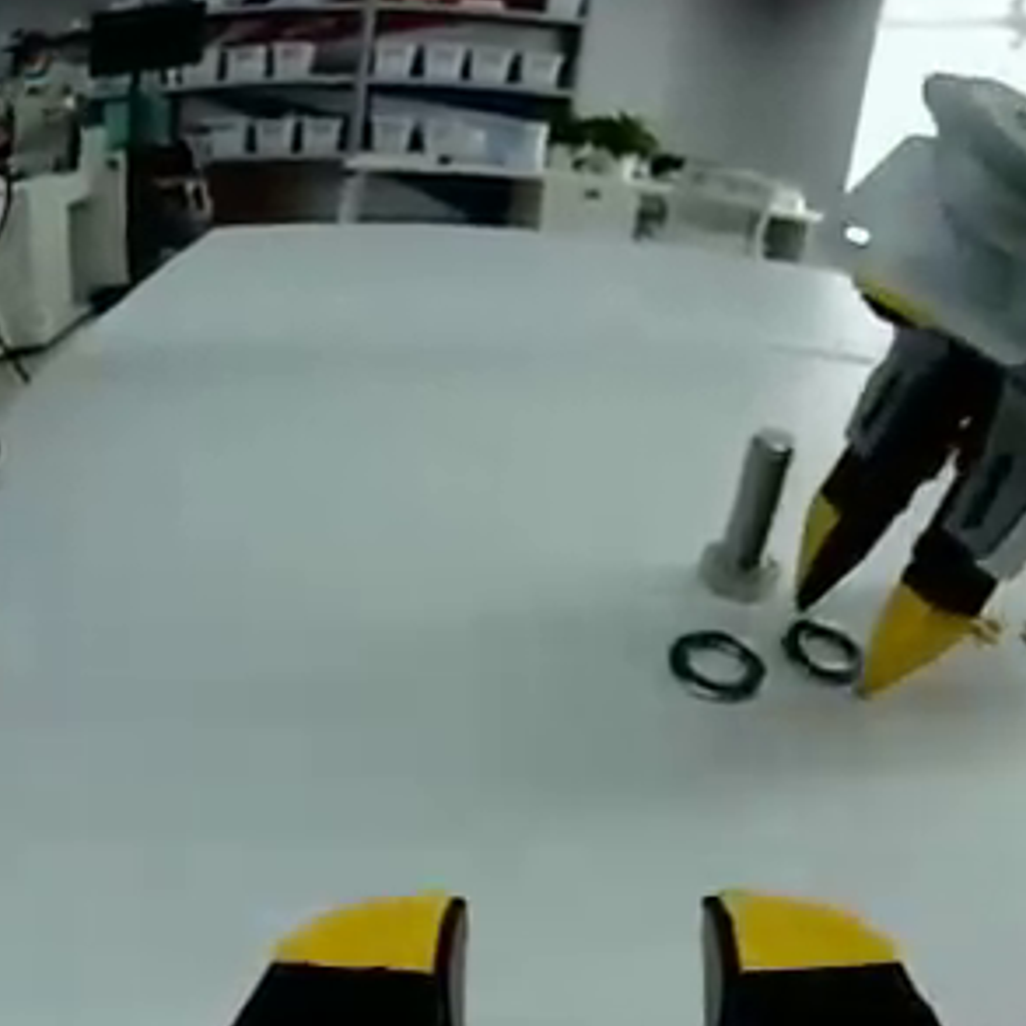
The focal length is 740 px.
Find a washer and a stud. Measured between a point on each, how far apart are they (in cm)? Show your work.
Washer: at (824, 649), depth ≈ 27.9 cm
Stud: at (758, 513), depth ≈ 28.5 cm
Gap in the image plane ≈ 6.0 cm
Depth gap = 28.5 − 27.9 = 0.6 cm
Distance = √(gap in the image plane² + depth gap²) = √(6.0² + 0.6²) = 6.0 cm
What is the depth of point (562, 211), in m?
2.695
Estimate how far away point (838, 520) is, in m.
0.273
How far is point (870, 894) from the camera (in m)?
0.184
